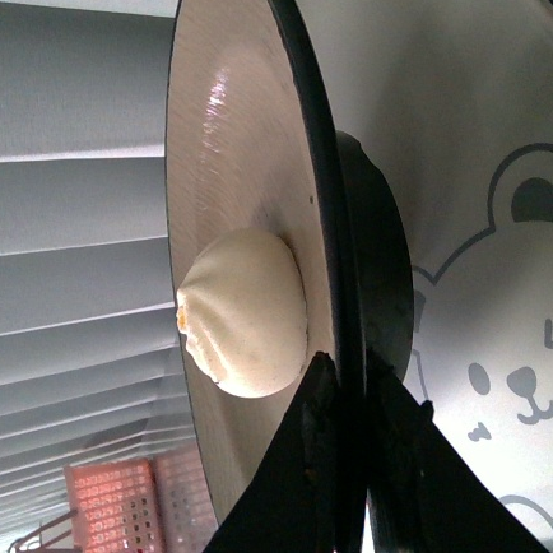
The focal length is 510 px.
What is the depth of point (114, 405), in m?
0.909
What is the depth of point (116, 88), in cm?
31.2
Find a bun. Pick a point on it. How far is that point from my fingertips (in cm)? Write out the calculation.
Where the fingertips would meet: at (330, 367), depth ≈ 10.0 cm
Bun: at (246, 311), depth ≈ 15.6 cm
Ahead = object depth - fingertip depth = 15.6 - 10.0 = 5.6 cm
Right of the fingertips ≈ -2.1 cm
Down from the fingertips ≈ -0.5 cm
Straight-line distance = √(ahead² + right² + down²) = √(5.6² + (-2.1)² + (-0.5)²) = 6.0 cm
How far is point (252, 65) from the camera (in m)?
0.164
